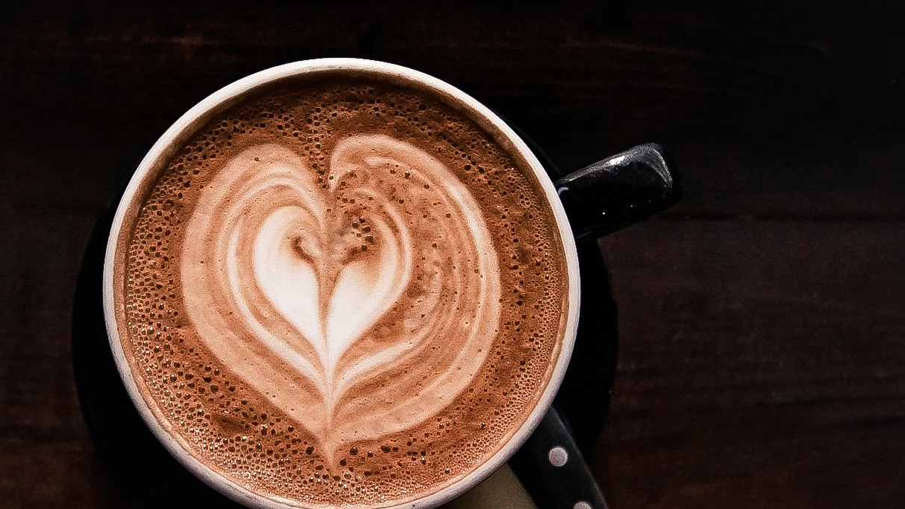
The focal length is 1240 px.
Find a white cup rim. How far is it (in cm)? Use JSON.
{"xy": [141, 192], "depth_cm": 25.2}
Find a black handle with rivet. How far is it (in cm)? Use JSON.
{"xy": [569, 495], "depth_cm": 27.3}
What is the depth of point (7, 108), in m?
0.32
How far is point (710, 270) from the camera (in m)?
0.31
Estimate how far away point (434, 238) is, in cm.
25.8
